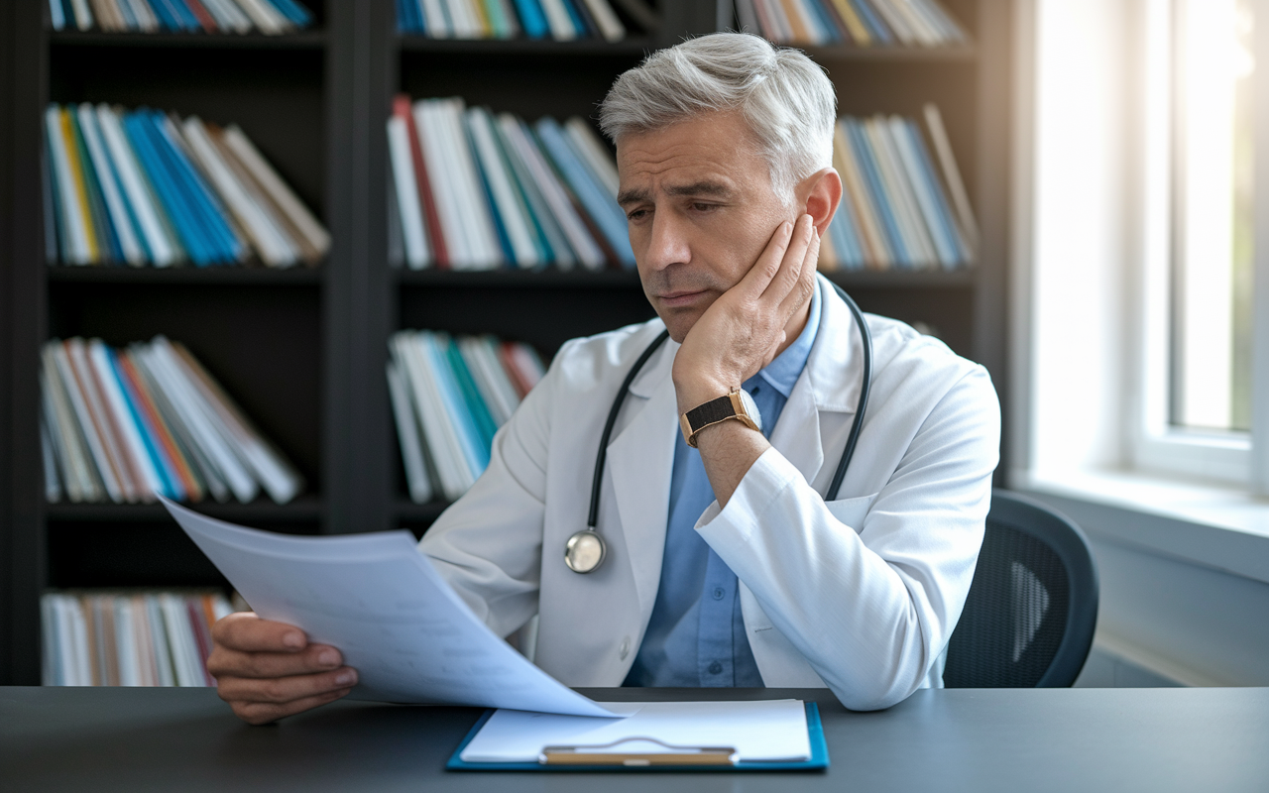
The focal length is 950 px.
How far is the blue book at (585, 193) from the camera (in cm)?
207.0
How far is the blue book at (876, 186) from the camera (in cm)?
206.4
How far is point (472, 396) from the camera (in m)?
2.090
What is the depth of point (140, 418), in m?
2.066
